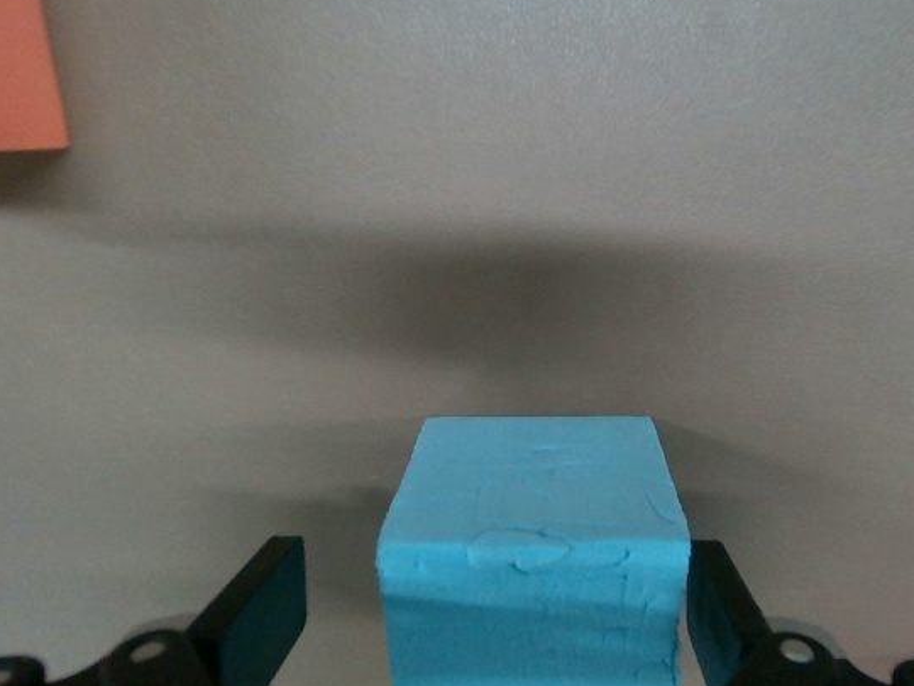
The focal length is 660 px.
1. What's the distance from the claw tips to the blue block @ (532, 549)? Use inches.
1.9
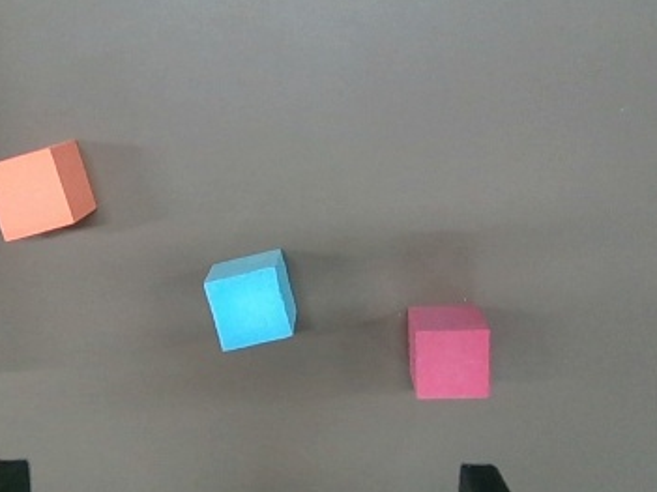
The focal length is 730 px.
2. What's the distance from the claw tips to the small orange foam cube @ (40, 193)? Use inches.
17.6
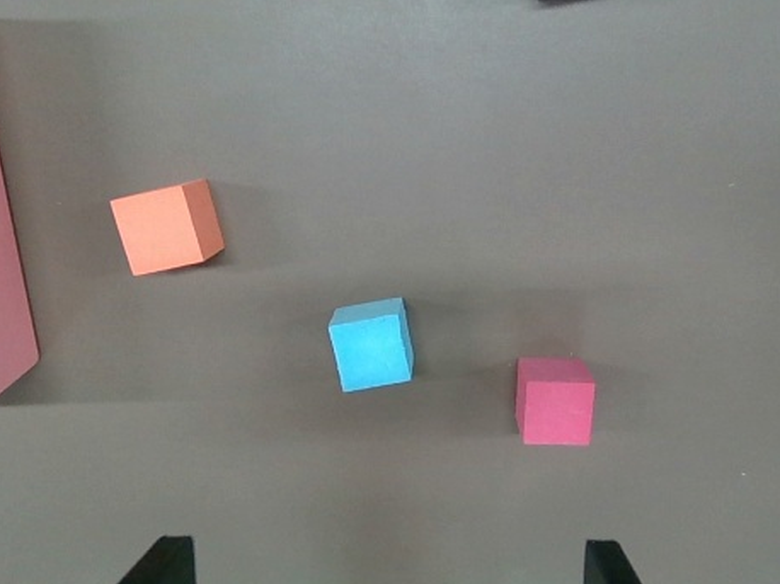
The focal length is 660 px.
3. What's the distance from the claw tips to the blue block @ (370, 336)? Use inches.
15.1
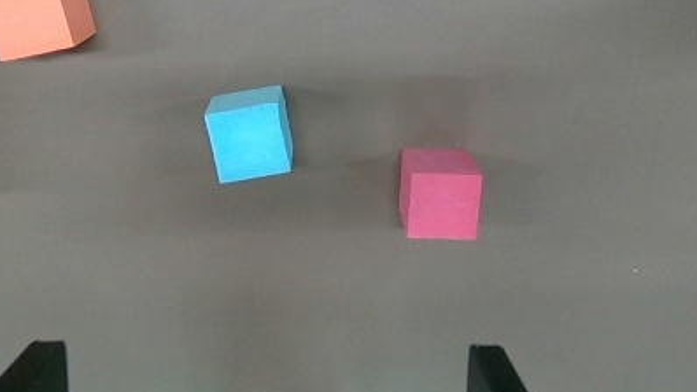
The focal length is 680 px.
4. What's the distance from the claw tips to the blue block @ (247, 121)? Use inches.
14.8
